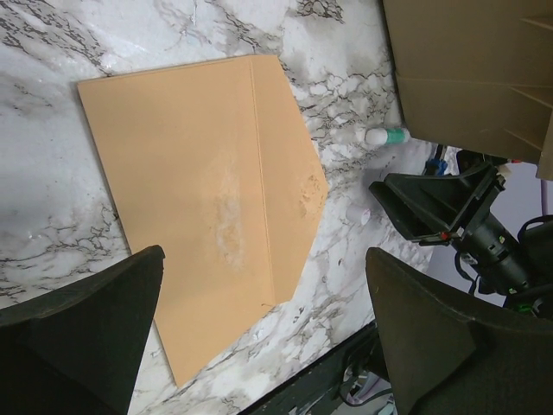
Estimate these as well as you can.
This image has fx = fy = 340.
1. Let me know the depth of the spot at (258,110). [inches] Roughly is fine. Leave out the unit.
9
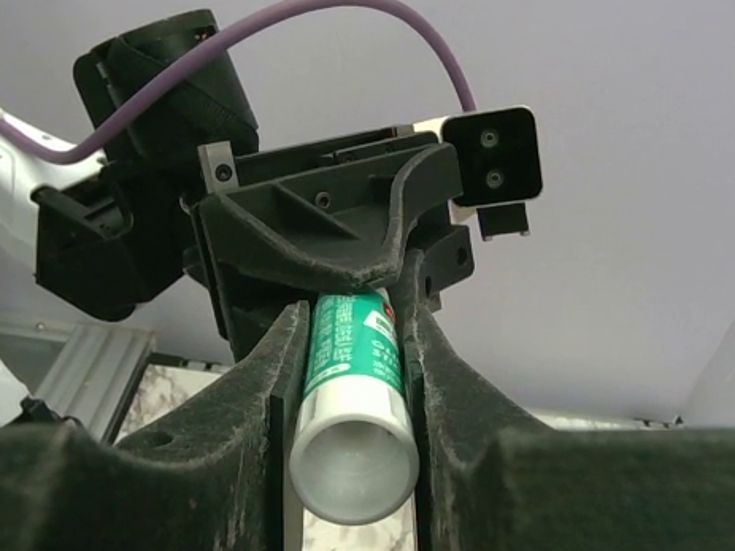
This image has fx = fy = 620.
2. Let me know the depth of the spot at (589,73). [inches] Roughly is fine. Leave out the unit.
25
